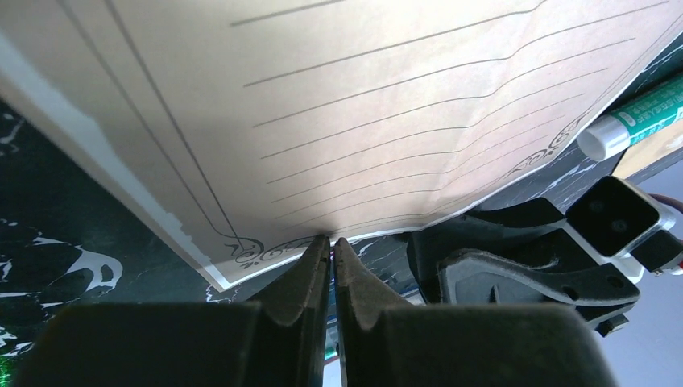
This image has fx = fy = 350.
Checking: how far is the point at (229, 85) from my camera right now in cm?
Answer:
6 cm.
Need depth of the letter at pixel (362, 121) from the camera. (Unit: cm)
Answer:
9 cm.
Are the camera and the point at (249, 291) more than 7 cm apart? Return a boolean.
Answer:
True
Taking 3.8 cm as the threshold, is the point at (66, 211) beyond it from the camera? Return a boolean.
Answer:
True
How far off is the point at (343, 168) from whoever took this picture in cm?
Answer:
11 cm.
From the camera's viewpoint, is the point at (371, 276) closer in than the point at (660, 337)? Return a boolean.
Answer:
True
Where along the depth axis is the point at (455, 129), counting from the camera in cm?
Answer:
11 cm.
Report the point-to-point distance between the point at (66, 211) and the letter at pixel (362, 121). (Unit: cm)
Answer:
7 cm.
